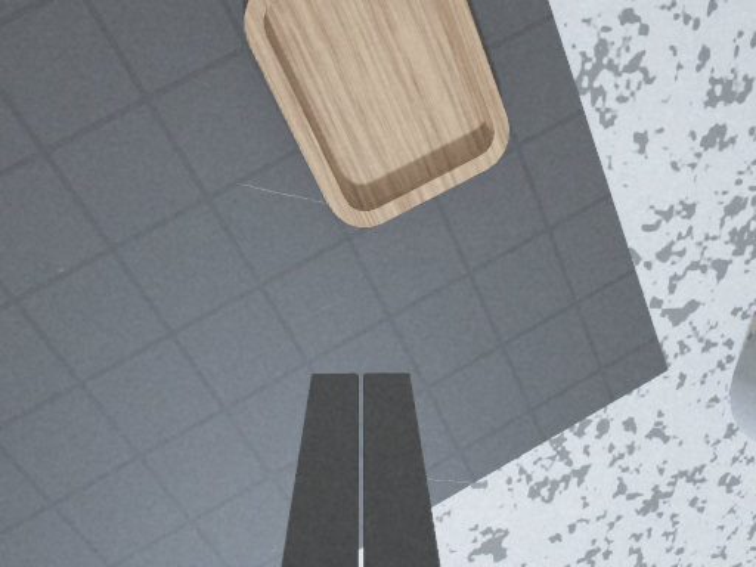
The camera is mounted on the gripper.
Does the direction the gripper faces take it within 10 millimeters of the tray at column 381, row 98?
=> No
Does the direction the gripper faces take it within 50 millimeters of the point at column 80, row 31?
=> No
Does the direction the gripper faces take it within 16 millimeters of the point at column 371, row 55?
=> No
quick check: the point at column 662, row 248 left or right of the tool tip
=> Pretty sure it's right.
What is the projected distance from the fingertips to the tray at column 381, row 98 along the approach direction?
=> Close to 5 inches.
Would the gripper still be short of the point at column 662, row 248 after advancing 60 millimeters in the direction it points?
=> Yes
